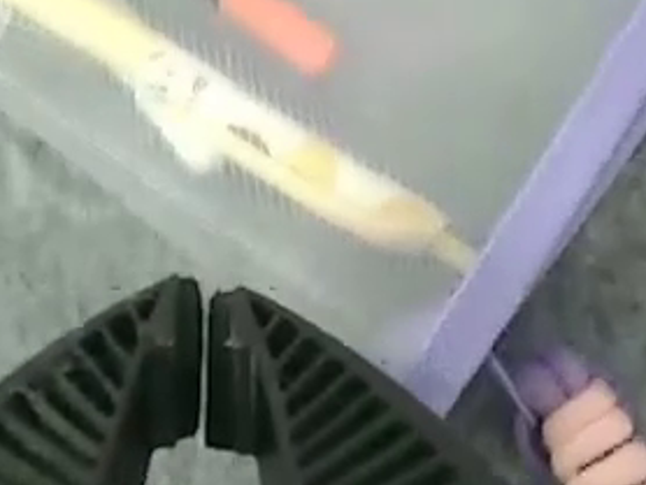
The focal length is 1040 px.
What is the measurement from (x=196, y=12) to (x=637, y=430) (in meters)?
0.123

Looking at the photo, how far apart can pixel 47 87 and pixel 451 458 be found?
140 millimetres

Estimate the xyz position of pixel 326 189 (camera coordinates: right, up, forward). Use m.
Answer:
(0.001, 0.010, 0.200)

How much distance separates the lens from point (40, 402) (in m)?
0.107

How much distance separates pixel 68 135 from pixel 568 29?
10.7cm

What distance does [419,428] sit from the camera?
4.15 inches

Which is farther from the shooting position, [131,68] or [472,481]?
[131,68]

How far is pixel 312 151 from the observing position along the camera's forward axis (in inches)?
8.03

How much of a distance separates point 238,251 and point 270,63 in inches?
1.63

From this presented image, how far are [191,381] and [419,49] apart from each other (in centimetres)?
11.6

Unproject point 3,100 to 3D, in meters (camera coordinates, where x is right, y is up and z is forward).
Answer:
(-0.067, 0.030, 0.216)

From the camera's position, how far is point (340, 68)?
0.218 m

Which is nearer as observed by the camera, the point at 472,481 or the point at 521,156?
the point at 472,481

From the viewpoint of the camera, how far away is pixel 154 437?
0.396 feet

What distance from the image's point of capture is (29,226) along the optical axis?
0.212m

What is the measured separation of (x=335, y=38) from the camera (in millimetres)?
221

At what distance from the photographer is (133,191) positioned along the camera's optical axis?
0.697 ft

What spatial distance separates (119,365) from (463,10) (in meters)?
0.134

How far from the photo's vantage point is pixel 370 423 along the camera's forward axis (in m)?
0.108

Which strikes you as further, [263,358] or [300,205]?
[300,205]

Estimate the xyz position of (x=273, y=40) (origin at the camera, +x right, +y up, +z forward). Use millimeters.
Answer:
(-11, 43, 221)
